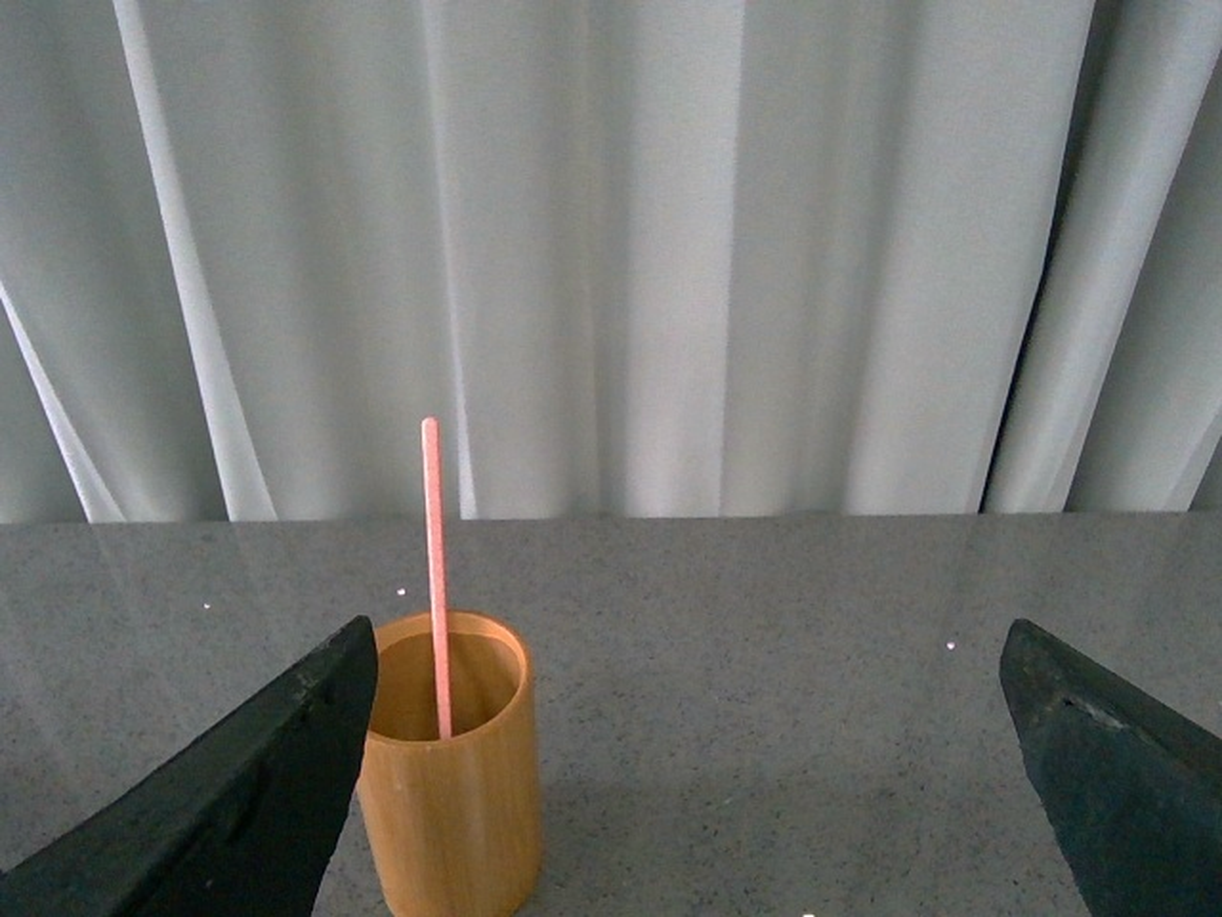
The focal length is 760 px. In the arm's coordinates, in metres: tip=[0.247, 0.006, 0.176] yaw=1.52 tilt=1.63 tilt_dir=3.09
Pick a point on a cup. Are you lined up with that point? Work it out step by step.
Cup: pixel (451, 812)
Going straight down, the gripper lands: below the picture
Error right in the picture ≈ -0.076 m
Error up in the picture ≈ 0.127 m
Picture right, in the arm's axes = (cos(yaw), sin(yaw)) = (cos(1.52), sin(1.52)) = (0.051, 0.999)
Picture up, in the arm's axes = (-sin(yaw), cos(yaw)) = (-0.999, 0.051)
Move = error right · picture right + error up · picture up = -0.076 · (0.051, 0.999) + 0.127 · (-0.999, 0.051) = (-0.131, -0.069) m
Goal = tip + move = (0.247, 0.006) + (-0.131, -0.069) = (0.116, -0.063) m
Length of the move = √((-0.131)² + (-0.069)²) = 0.148 m
Lined up (within 0.02 m)? 0.148 ≥ 0.02, so no
